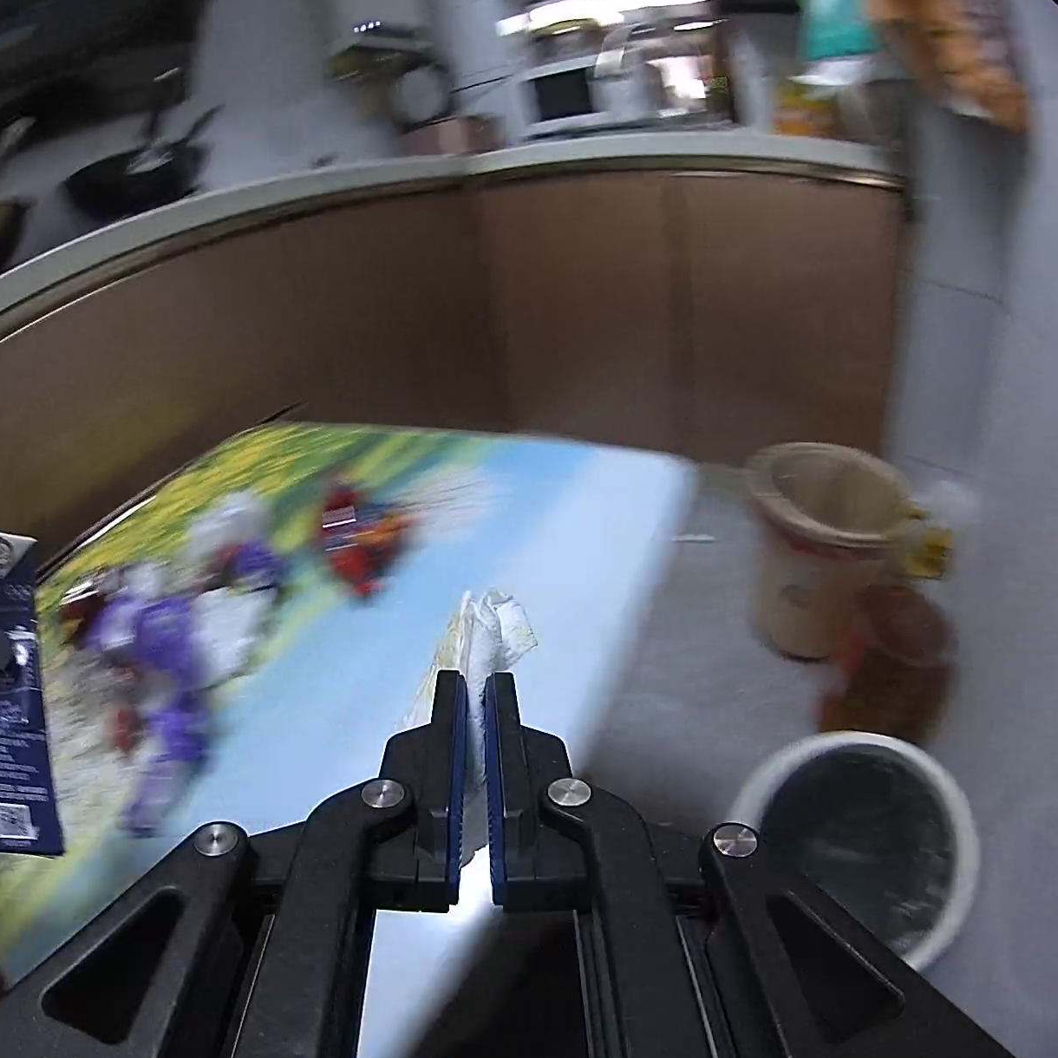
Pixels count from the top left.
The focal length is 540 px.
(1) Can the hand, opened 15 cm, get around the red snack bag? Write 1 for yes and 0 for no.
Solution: 1
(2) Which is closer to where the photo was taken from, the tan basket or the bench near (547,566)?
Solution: the bench
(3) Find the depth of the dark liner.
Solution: approximately 39 cm
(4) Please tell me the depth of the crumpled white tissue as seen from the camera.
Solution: approximately 13 cm
